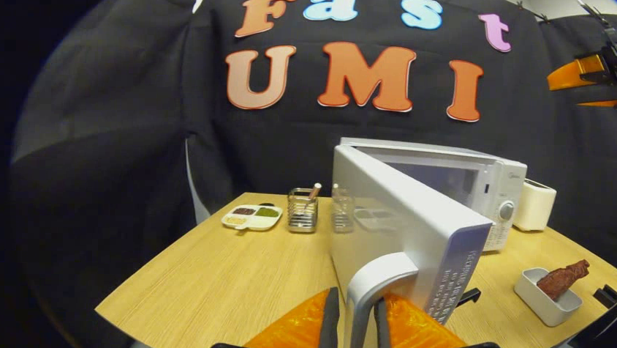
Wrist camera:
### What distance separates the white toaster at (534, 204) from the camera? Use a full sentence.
The estimated depth of the white toaster at (534, 204) from the camera is 45.6 cm.

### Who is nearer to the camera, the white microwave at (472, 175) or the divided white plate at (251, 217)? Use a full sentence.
The nearer to the camera, of the white microwave at (472, 175) and the divided white plate at (251, 217), is the white microwave.

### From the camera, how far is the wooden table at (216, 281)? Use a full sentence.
The estimated depth of the wooden table at (216, 281) from the camera is 37.3 cm.

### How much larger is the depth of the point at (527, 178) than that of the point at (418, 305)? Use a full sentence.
Relative to the camera, the point at (527, 178) is deeper than the point at (418, 305) by 63.9 cm.

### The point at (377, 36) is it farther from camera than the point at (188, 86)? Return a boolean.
False

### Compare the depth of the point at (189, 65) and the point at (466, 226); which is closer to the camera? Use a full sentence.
In the depth comparison of the point at (189, 65) and the point at (466, 226), the closer one is the point at (466, 226).

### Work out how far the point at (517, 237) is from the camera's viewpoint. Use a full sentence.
The z-distance from the camera to the point at (517, 237) is 45.9 cm.

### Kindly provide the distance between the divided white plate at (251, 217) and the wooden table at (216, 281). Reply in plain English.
Straight-line distance, the divided white plate at (251, 217) to the wooden table at (216, 281): 28.6 cm.

